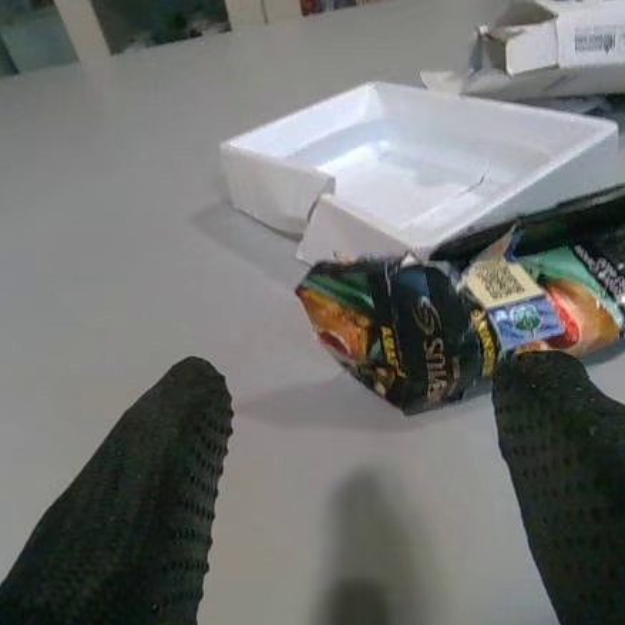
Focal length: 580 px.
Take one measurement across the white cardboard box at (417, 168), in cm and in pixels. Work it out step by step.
Physical size: about 16.7 cm
Edge pixels: (226, 178), (613, 159)
Size in pixels = sqrt((613 - 226)^2 + (178 - 159)^2) = 387 px
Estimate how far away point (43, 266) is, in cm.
28.1
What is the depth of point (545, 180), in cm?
20.1
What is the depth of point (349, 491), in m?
0.15
